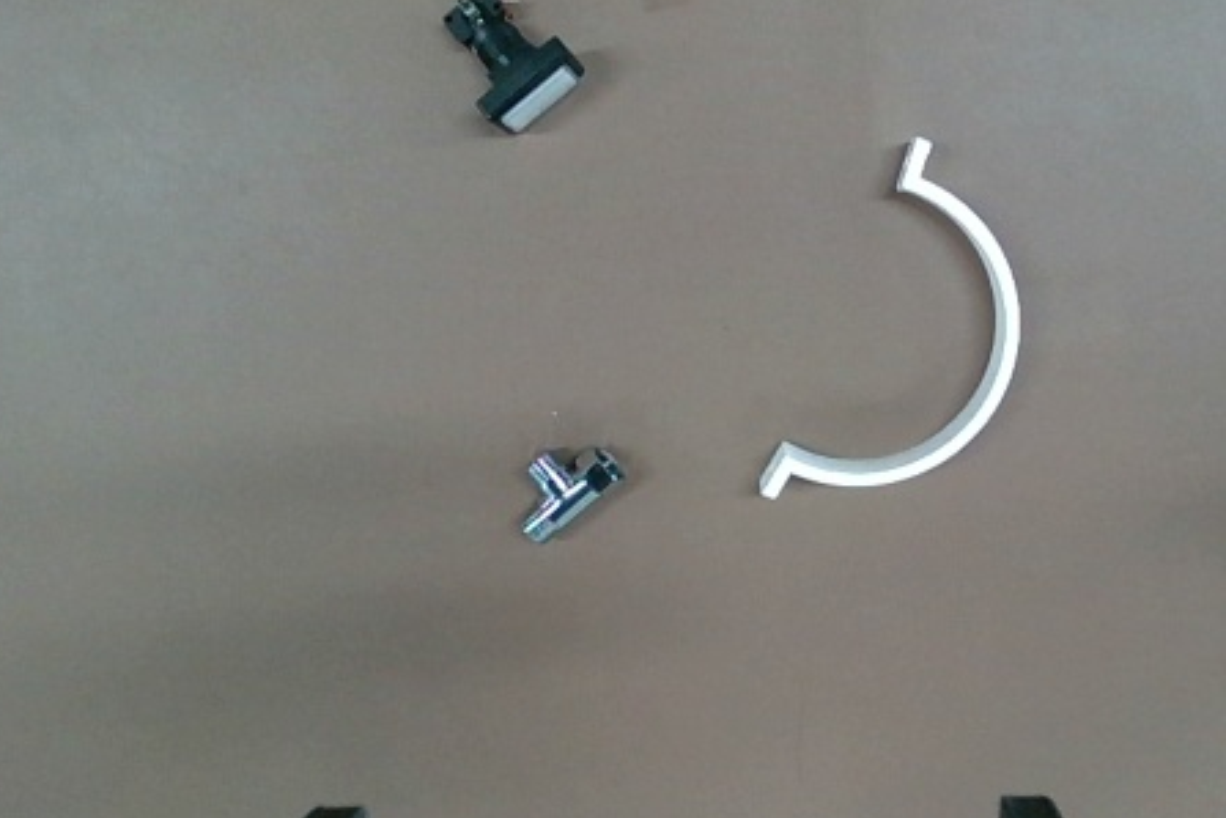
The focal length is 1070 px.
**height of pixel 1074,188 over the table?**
Its height is 0.0 cm.

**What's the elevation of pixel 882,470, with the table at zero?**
It's 1.9 cm up.

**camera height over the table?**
It's 55.0 cm up.

